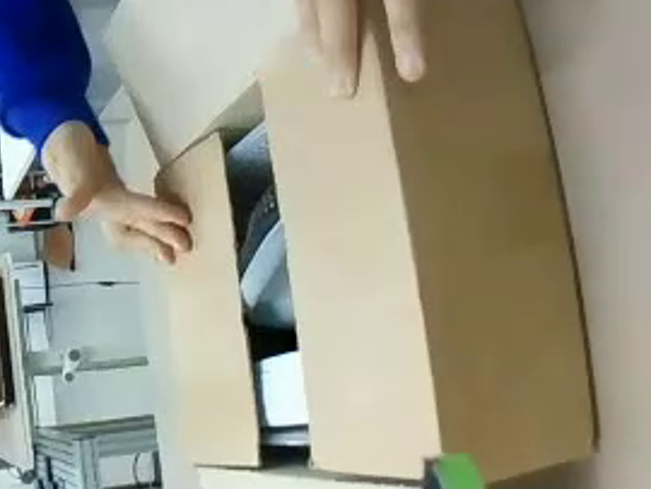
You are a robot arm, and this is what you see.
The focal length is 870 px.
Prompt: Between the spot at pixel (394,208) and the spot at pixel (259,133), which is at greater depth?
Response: the spot at pixel (259,133)

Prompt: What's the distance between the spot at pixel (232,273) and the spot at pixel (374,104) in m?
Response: 0.235m

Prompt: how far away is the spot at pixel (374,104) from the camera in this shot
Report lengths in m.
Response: 0.406m

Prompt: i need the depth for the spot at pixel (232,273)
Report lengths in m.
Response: 0.607m

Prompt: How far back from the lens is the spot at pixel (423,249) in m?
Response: 0.394m

